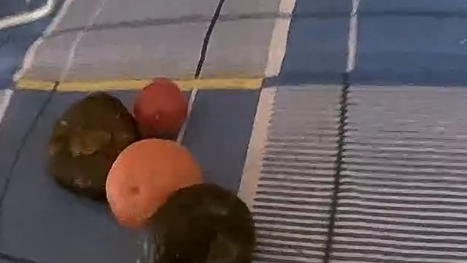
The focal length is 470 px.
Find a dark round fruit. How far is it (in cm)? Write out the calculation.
Pixel: (202, 236)
Endpoints: (151, 220), (249, 261)
Apparent span = sqrt((249 - 151)^2 + (261 - 220)^2) = 106 px
True span: about 3.8 cm
Depth = focal length * true span / apparent span = 470 * 3.8 / 106 = 16.8 cm
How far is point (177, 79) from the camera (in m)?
0.243
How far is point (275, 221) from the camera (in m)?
0.186
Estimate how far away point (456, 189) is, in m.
0.171
